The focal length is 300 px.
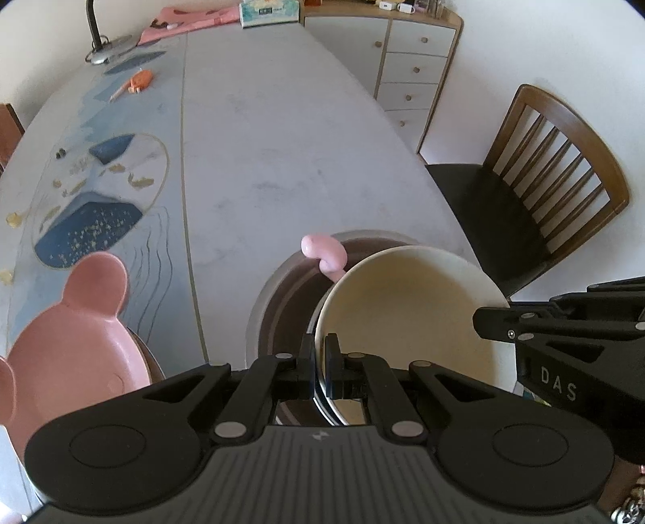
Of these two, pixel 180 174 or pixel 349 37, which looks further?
pixel 349 37

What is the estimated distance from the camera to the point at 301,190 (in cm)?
33.7

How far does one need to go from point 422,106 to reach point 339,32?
53.2 cm

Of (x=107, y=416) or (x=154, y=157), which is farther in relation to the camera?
(x=154, y=157)

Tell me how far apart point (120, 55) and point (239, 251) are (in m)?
0.873

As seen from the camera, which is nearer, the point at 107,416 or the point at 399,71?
the point at 107,416

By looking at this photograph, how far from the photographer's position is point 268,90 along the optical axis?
1.461ft

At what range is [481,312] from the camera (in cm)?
15.8

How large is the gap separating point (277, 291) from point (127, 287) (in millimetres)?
126

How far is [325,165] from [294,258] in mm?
178

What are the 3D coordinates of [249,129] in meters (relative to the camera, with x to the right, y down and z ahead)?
(-0.100, -0.199, 0.389)

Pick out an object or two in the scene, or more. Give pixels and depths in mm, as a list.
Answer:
- cream bowl (407,318): 182 mm

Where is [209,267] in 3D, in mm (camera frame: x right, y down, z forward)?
(-109, -1, 286)

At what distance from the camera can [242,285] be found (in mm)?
279

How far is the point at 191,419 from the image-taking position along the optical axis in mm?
62

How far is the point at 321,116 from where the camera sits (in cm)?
40.9

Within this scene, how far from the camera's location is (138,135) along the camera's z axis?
0.386 metres

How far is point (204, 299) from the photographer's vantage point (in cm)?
27.0
